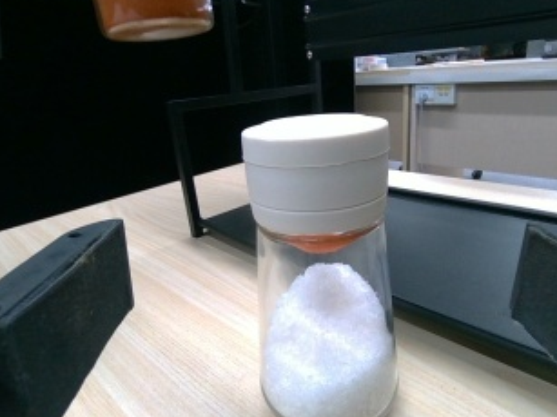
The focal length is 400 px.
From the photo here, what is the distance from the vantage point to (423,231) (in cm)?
35.8

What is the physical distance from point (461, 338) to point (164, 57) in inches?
57.11

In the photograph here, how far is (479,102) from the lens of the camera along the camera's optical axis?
1522 millimetres

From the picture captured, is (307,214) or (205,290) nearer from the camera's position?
(307,214)

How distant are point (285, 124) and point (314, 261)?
0.184ft

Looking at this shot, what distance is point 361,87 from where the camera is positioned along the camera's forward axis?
1.833m

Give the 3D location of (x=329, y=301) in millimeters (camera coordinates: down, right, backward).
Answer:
(37, 20, -155)

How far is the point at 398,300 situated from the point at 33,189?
1281 mm

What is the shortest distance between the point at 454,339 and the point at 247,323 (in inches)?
5.15

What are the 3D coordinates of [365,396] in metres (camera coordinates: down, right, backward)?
(0.081, 0.037, -0.169)

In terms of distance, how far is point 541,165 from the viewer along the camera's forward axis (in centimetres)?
144.3

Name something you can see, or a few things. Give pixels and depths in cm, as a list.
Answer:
- salt shaker [320, 260]: 15.0 cm

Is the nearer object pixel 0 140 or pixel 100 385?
pixel 100 385

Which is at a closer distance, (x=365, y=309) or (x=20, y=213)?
(x=365, y=309)

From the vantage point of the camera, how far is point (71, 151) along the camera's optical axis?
1.275 metres

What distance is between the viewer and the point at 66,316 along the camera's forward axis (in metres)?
0.069

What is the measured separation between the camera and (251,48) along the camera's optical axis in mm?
1578

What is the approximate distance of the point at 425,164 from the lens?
1760 millimetres
